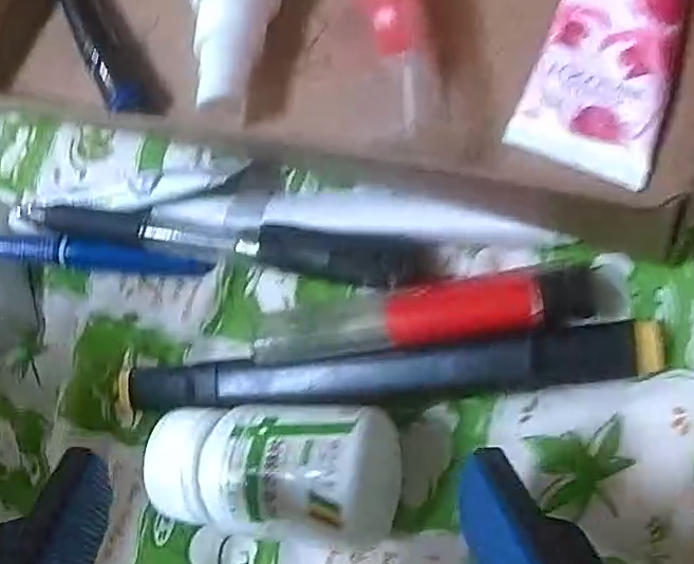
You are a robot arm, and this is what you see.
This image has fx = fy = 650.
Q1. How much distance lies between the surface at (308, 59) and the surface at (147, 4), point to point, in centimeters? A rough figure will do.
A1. 10

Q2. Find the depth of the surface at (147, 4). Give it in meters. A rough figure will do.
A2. 0.26

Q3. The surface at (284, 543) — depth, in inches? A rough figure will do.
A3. 7

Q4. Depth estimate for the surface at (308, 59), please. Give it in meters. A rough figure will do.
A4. 0.21

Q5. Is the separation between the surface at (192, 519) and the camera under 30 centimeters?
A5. yes

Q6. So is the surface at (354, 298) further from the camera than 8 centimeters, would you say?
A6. yes

